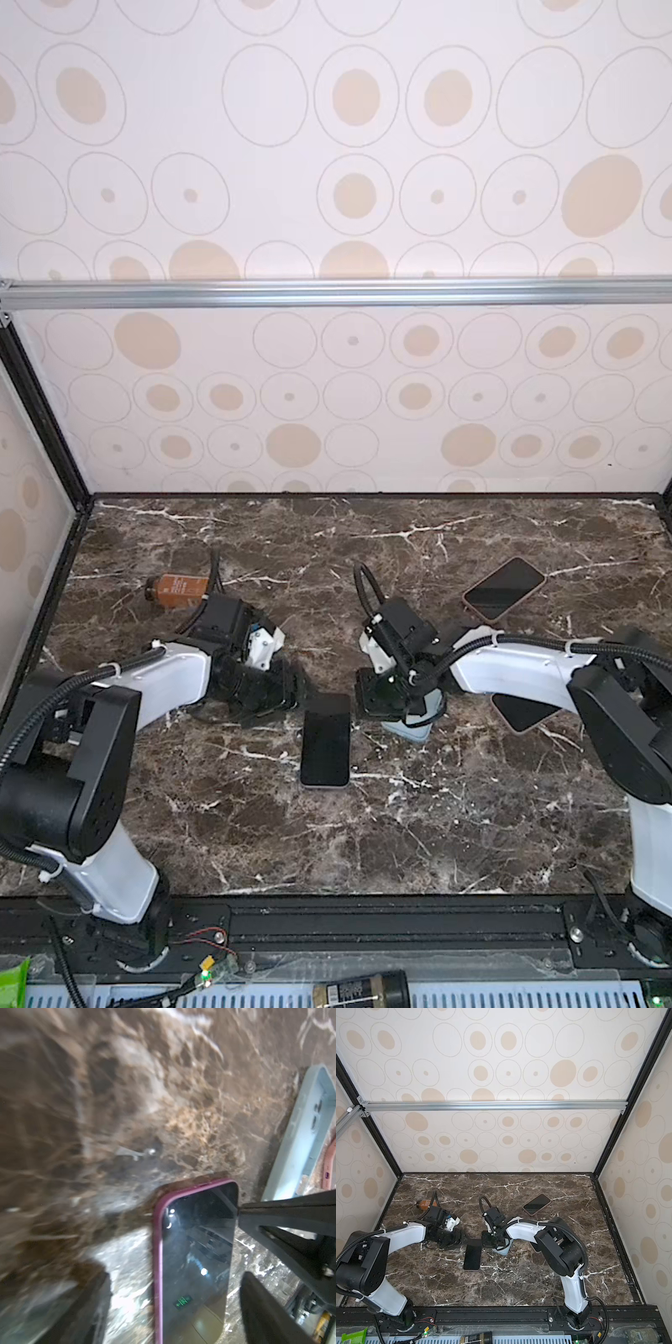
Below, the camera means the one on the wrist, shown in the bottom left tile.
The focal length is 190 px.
Q1. How far back from the lens is the point at (x=268, y=1033) in centimeters? Round it.
A1. 12 cm

Q2. How far back from the lens is the point at (x=137, y=1111) in centimeters? Round it.
A2. 9 cm

Q3. How far back from the lens is the point at (x=289, y=1321) in centimeters? Round it.
A3. 6 cm

Q4. How far back from the lens is the point at (x=165, y=1057) in centimeters? Round it.
A4. 9 cm

Q5. How far back from the lens is the point at (x=198, y=1111) in centimeters? Round it.
A5. 11 cm

Q6. How far back from the lens is the point at (x=264, y=1190) in centimeters? Round it.
A6. 18 cm

